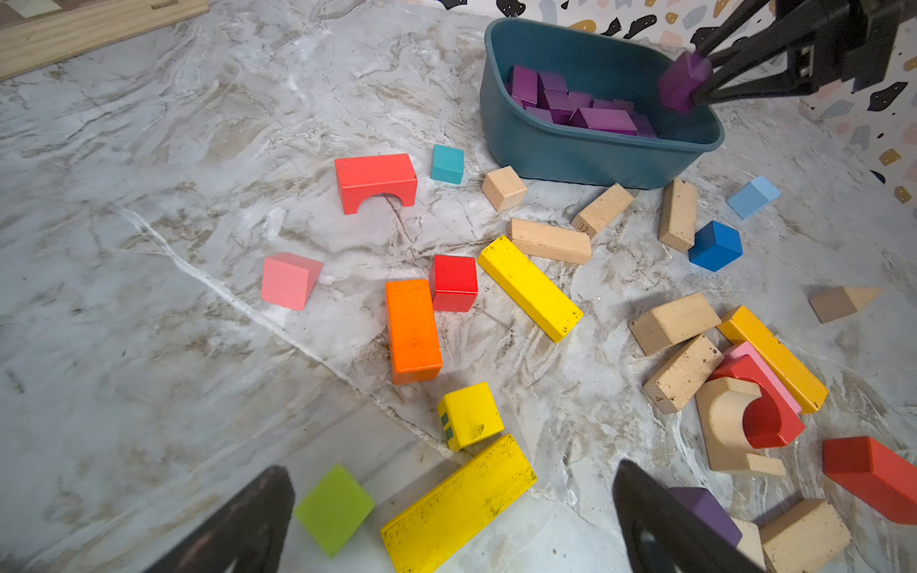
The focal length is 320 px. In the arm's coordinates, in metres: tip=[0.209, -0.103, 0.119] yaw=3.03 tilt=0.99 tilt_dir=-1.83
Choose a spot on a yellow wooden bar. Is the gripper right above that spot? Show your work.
Yellow wooden bar: pixel (743, 329)
Where the gripper would land: (411, 481)
Error right in the picture ~ 0.279 m
Error up in the picture ~ 0.110 m
Picture right, in the arm's axes = (cos(yaw), sin(yaw)) = (cos(3.03), sin(3.03)) = (-0.994, 0.111)
Picture up, in the arm's axes = (-sin(yaw), cos(yaw)) = (-0.111, -0.994)
Move = error right * picture right + error up * picture up = 0.279 * (-0.994, 0.111) + 0.110 * (-0.111, -0.994) = (-0.290, -0.078) m
Goal = tip + move = (0.209, -0.103) + (-0.290, -0.078) = (-0.081, -0.181) m
Length of the move = sqrt((-0.290)**2 + (-0.078)**2) = 0.300 m
Lined up (within 0.02 m)? 0.300 >= 0.02, so no
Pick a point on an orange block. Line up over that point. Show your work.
Orange block: pixel (412, 335)
Where the gripper would land: (411, 481)
Error right in the picture ~ -0.008 m
Error up in the picture ~ 0.073 m
Picture right, in the arm's axes = (cos(yaw), sin(yaw)) = (cos(3.03), sin(3.03)) = (-0.994, 0.111)
Picture up, in the arm's axes = (-sin(yaw), cos(yaw)) = (-0.111, -0.994)
Move = error right * picture right + error up * picture up = -0.008 * (-0.994, 0.111) + 0.073 * (-0.111, -0.994) = (0.000, -0.073) m
Goal = tip + move = (0.209, -0.103) + (0.000, -0.073) = (0.209, -0.176) m
Length of the move = sqrt(0.000**2 + (-0.073)**2) = 0.073 m
Lined up before the move (within 0.02 m)? 0.073 >= 0.02, so no
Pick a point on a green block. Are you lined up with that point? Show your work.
Green block: pixel (335, 506)
Where the gripper would land: (411, 481)
Error right in the picture ~ -0.039 m
Error up in the picture ~ -0.010 m
Picture right, in the arm's axes = (cos(yaw), sin(yaw)) = (cos(3.03), sin(3.03)) = (-0.994, 0.111)
Picture up, in the arm's axes = (-sin(yaw), cos(yaw)) = (-0.111, -0.994)
Move = error right * picture right + error up * picture up = -0.039 * (-0.994, 0.111) + (-0.010) * (-0.111, -0.994) = (0.040, 0.006) m
Goal = tip + move = (0.209, -0.103) + (0.040, 0.006) = (0.249, -0.097) m
Length of the move = sqrt(0.040**2 + 0.006**2) = 0.040 m
Lined up (within 0.02 m)? 0.040 >= 0.02, so no
